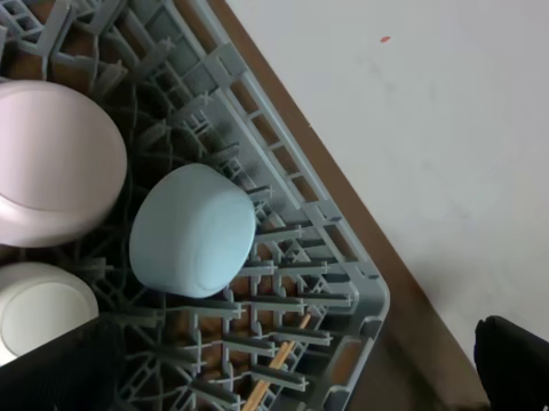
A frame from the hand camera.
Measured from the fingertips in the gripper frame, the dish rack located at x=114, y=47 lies 181 mm left, 53 mm up and 328 mm forward.
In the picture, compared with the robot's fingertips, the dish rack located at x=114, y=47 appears higher.
